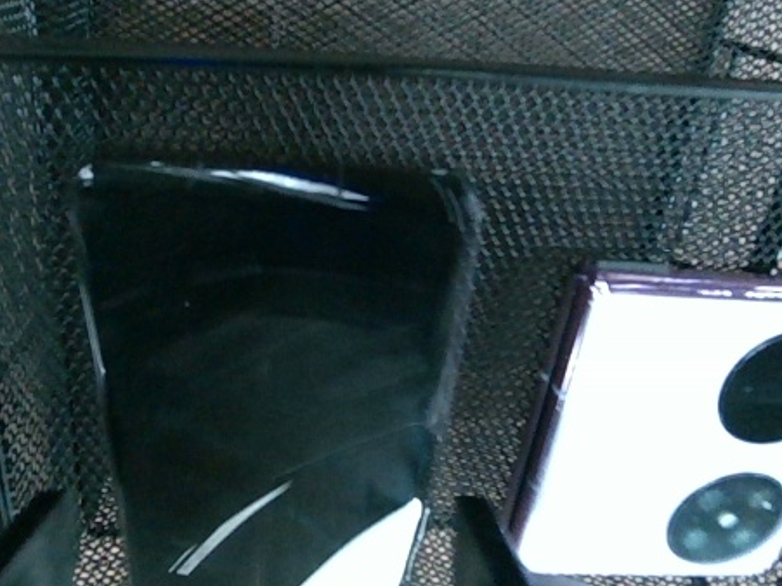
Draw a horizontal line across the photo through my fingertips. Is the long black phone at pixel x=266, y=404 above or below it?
In the photo, the long black phone at pixel x=266, y=404 is above the fingertips.

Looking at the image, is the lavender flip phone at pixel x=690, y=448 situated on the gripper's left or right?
The lavender flip phone at pixel x=690, y=448? right.

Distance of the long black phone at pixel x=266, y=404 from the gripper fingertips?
3.8 centimetres.

